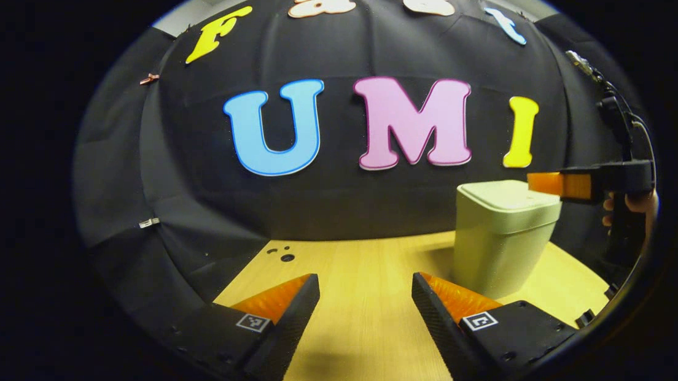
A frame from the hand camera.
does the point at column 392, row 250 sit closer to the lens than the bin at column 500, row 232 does Nope.
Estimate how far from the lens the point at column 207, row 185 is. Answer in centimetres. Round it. Around 64 centimetres.
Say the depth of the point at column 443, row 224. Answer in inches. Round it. Its depth is about 25 inches.
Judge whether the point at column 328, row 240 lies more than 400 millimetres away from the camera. Yep.
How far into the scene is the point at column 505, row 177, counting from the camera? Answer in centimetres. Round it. It's about 50 centimetres away.
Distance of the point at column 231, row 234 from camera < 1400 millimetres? Yep.
